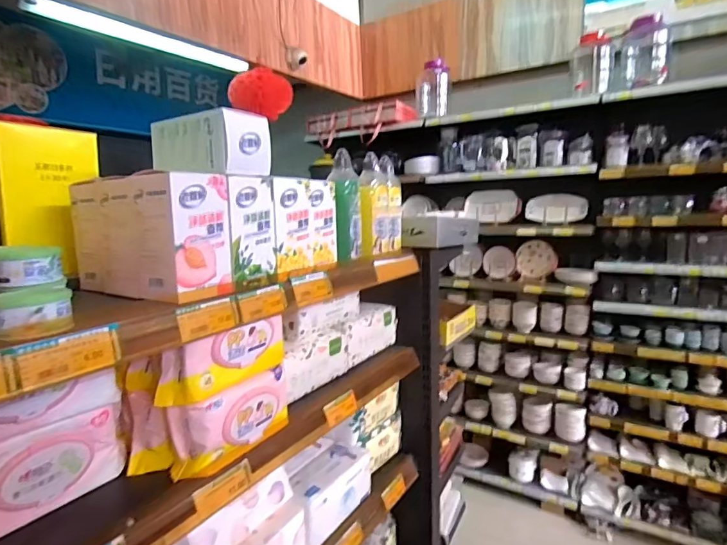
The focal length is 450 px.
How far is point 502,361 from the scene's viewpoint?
8.181 ft

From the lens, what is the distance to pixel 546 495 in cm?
242.2

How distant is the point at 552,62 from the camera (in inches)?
95.22

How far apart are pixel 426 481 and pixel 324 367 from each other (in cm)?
49.8

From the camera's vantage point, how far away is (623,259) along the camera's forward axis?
7.208 ft

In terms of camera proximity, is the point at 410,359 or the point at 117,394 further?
the point at 410,359

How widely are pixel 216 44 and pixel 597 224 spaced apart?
2.012 metres

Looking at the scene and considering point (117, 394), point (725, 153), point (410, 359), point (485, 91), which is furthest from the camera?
point (485, 91)

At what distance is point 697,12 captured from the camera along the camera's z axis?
204.0cm

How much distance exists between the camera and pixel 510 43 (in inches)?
98.69

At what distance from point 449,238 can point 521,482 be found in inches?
76.89

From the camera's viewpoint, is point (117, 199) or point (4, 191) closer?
point (117, 199)

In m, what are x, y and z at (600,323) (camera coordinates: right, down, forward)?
(1.140, 0.248, 2.225)

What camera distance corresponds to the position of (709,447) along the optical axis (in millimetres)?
2066

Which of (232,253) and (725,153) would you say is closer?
(232,253)

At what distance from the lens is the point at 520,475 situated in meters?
2.491

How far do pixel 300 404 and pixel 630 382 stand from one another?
2026 millimetres

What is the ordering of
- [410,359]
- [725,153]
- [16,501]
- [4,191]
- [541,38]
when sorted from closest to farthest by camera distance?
[16,501]
[4,191]
[410,359]
[725,153]
[541,38]

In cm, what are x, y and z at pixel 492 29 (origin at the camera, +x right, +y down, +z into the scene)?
(72.1, -136.7, 254.7)

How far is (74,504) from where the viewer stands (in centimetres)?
50.6

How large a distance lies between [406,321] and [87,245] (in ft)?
2.245

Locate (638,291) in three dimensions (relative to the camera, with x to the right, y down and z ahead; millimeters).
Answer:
(1262, 86, 2130)

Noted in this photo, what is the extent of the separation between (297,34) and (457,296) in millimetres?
1717
